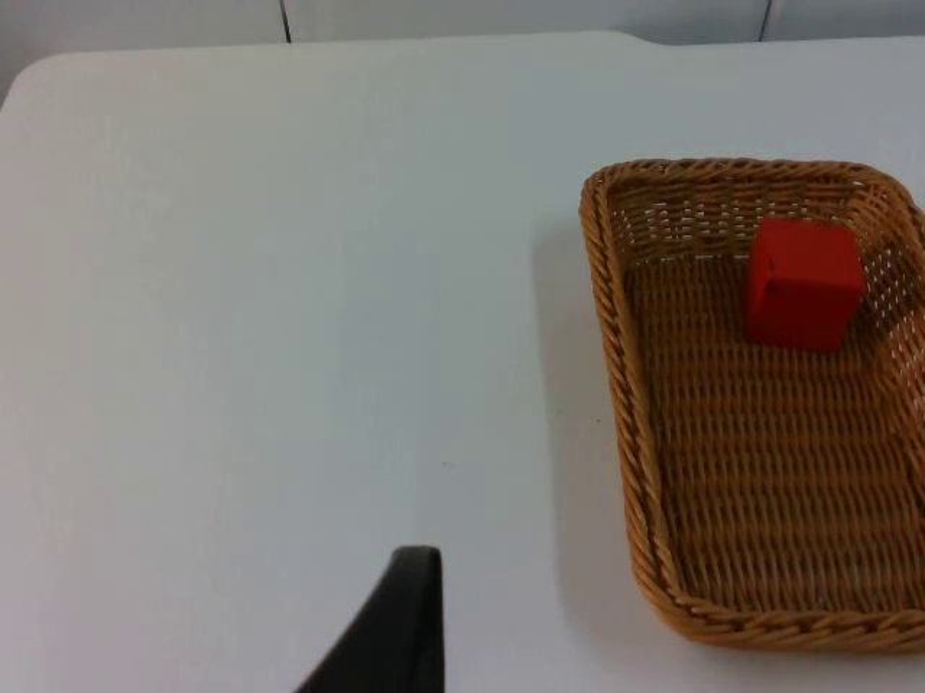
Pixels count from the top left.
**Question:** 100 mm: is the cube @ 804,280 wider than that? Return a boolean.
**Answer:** false

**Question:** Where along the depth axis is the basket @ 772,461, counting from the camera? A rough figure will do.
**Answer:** 45 cm from the camera.

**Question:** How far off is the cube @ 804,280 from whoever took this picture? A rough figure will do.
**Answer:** 46 cm from the camera.

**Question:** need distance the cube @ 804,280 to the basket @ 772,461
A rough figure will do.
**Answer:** Approximately 9 cm.

